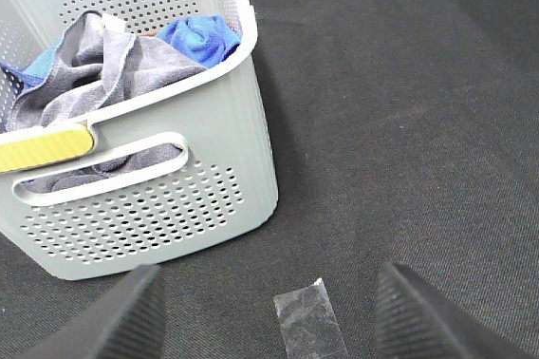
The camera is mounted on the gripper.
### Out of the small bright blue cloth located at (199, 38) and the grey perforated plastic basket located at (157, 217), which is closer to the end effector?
the grey perforated plastic basket

